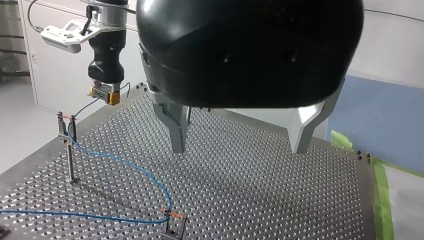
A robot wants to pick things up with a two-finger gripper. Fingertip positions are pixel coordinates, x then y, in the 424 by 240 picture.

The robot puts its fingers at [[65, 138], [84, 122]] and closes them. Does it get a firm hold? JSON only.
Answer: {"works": true}

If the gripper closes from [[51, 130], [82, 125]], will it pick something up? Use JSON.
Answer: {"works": true}

